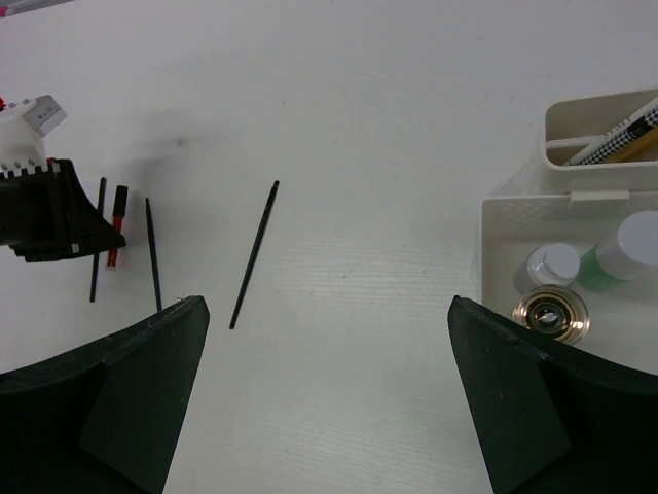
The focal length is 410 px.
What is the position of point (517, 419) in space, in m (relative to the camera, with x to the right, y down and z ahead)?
(0.045, 0.040, 0.093)

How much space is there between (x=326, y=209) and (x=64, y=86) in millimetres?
483

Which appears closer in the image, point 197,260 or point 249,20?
point 197,260

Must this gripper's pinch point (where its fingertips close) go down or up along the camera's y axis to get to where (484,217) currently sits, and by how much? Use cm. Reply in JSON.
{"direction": "up", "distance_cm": 4.0}

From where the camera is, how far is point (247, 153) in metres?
0.457

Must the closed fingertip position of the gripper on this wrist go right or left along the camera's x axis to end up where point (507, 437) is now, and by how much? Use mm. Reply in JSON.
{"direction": "right", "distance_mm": 45}

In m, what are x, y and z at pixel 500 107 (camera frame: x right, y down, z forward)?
(0.160, -0.126, 0.368)

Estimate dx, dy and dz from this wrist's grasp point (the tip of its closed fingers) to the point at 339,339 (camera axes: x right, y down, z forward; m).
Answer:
(0.013, 0.066, 0.226)

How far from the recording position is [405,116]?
0.399 m

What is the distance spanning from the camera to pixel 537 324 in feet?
0.771

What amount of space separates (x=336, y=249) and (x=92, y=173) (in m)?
0.370

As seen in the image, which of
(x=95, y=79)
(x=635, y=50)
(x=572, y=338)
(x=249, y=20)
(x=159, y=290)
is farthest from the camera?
(x=95, y=79)

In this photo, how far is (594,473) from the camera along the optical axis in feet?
0.222

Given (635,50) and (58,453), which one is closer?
(58,453)

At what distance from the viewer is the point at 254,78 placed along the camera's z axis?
1.562 ft

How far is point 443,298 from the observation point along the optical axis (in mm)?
351

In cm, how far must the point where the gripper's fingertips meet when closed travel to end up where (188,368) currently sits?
5.2

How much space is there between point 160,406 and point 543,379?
9.4cm

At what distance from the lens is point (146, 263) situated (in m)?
0.474

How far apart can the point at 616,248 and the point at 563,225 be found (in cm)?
7.9

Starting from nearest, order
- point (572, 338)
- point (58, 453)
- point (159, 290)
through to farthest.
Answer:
1. point (58, 453)
2. point (572, 338)
3. point (159, 290)

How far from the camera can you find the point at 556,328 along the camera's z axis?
0.228 m

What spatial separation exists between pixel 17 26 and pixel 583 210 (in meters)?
0.880

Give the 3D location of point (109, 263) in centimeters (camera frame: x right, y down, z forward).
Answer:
(-25.7, 2.2, 47.9)

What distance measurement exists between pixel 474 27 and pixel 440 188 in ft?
0.550

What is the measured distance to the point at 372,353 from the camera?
0.362 meters

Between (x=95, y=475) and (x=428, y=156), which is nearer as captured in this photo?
(x=95, y=475)
